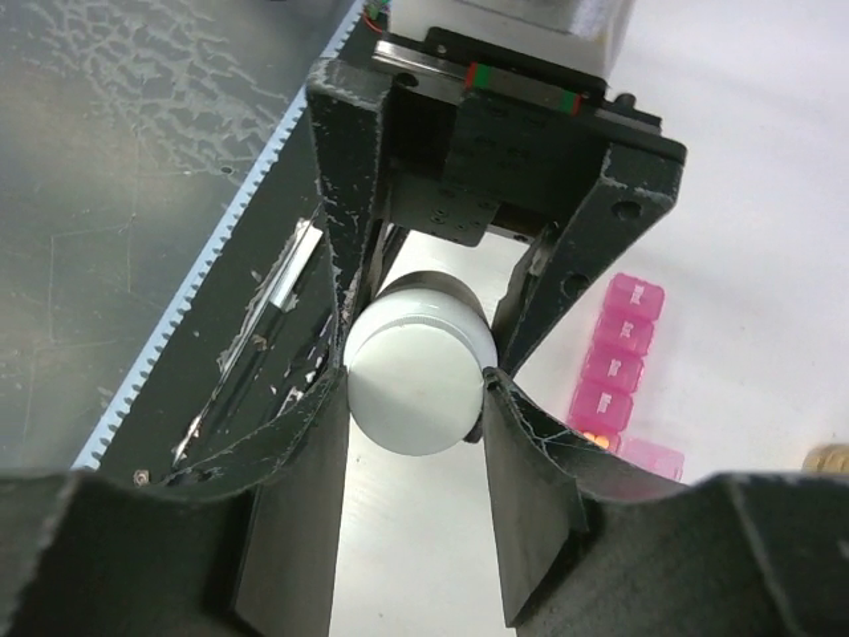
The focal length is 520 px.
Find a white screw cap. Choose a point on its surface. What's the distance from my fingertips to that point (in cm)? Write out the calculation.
Where the fingertips would meet: at (418, 379), depth ≈ 14.9 cm
White screw cap: at (414, 385), depth ≈ 14.5 cm
Ahead = object depth − fingertip depth = 14.5 − 14.9 = -0.4 cm
Right of the fingertips ≈ -0.1 cm
Down from the fingertips ≈ 0.1 cm
Distance = √(ahead² + right² + down²) = √((-0.4)² + (-0.1)² + 0.1²) = 0.4 cm
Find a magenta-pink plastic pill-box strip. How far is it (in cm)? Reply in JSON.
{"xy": [617, 366], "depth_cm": 36.8}
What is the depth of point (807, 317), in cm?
39.9
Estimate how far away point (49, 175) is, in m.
0.421
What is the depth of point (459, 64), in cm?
13.6
